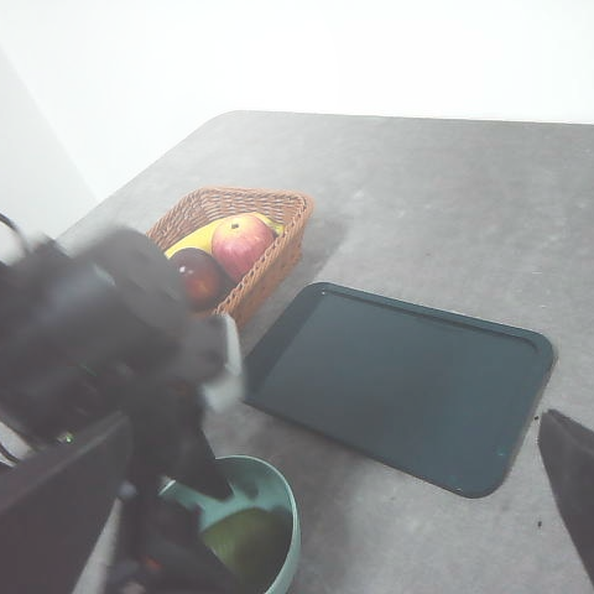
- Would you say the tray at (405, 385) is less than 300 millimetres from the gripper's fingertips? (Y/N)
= N
